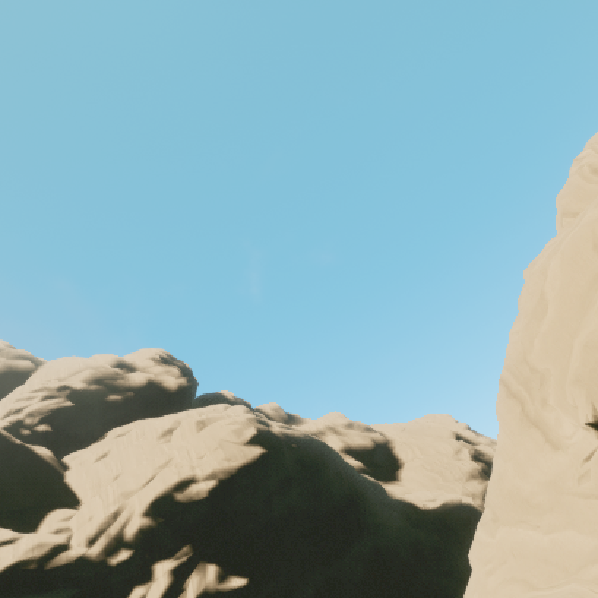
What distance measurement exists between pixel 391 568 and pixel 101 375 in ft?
158

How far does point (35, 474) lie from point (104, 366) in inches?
964

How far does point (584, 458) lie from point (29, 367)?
7993 cm

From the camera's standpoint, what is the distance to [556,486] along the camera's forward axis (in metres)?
21.3

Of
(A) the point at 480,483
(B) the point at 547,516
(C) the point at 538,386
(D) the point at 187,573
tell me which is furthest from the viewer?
(A) the point at 480,483

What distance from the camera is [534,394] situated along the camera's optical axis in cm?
2404

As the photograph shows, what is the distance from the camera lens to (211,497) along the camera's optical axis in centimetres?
4264

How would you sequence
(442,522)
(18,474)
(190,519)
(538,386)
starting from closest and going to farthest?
(538,386), (190,519), (18,474), (442,522)

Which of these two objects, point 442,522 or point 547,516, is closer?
point 547,516

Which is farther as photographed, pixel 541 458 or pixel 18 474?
pixel 18 474

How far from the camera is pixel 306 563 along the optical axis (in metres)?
44.6

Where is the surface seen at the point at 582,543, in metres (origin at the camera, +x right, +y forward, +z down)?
(11.76, 18.99, 10.27)

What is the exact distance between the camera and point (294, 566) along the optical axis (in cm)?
4314

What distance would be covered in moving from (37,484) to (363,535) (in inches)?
1443

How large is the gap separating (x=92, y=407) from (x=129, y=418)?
17.7 ft

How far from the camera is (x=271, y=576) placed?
131 ft

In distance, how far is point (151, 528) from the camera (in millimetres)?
40276

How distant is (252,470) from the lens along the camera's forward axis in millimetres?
46891

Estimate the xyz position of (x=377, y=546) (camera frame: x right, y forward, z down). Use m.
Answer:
(9.27, 53.01, 29.55)

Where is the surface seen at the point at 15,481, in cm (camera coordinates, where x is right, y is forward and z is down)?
(-3071, 4736, 1995)

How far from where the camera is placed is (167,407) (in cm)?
7154

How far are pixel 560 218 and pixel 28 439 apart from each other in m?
58.9

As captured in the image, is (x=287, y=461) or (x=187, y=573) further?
(x=287, y=461)
